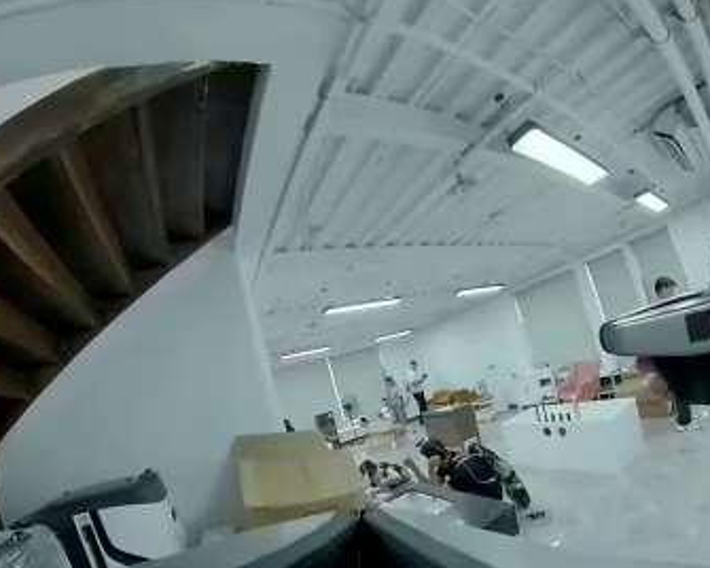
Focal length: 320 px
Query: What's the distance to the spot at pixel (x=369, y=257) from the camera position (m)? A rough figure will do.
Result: That's 3.42 metres.
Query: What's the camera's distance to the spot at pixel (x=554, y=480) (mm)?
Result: The spot at pixel (x=554, y=480) sits about 2609 millimetres away.
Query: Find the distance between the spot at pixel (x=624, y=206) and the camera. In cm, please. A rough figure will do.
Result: It's about 340 centimetres away.
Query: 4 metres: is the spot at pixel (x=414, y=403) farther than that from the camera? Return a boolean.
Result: True
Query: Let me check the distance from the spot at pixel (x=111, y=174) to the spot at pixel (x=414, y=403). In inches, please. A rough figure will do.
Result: The distance is about 227 inches.
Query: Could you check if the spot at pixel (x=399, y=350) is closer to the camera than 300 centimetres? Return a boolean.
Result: False
